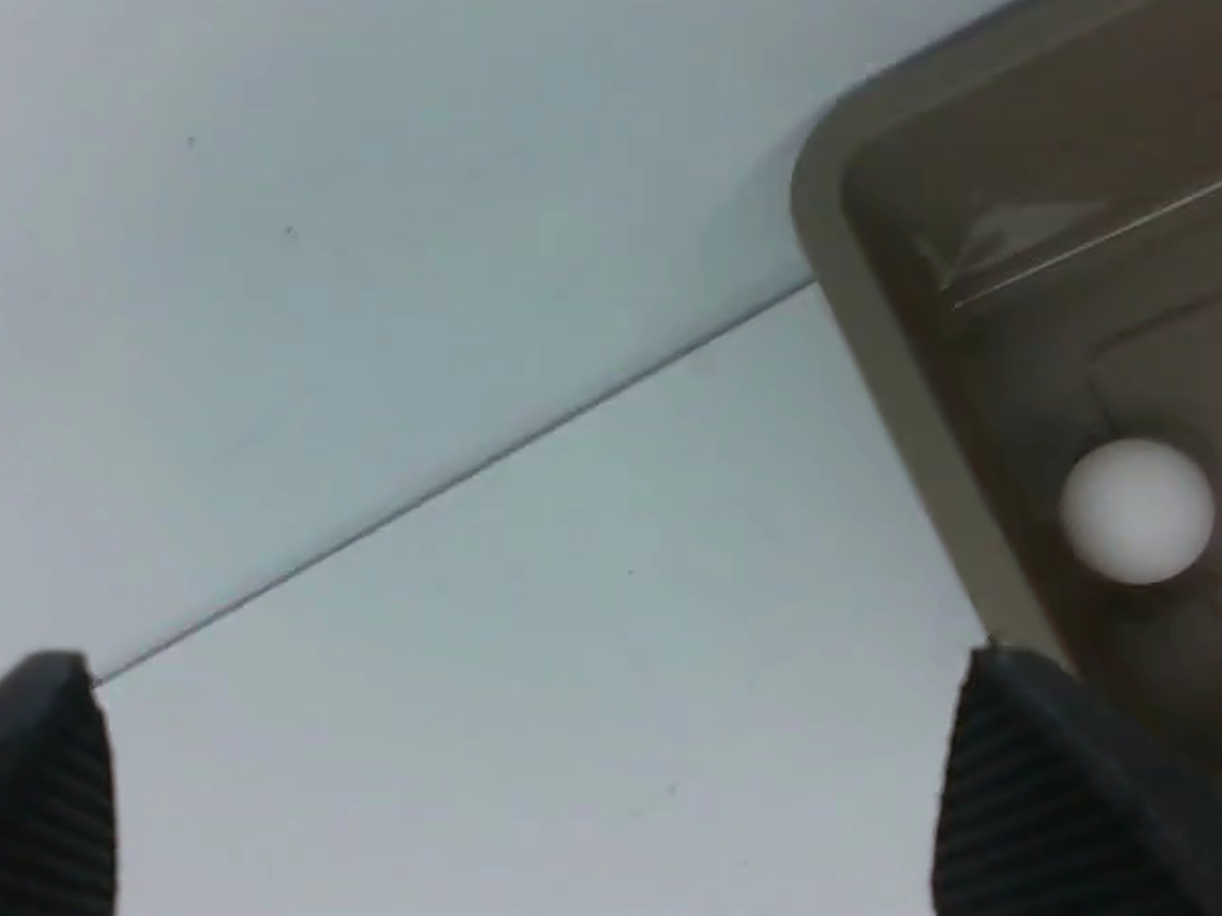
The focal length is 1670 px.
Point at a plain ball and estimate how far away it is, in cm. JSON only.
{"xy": [1135, 503], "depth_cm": 46.5}
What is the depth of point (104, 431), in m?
0.47
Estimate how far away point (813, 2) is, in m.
0.44
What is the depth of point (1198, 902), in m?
0.08
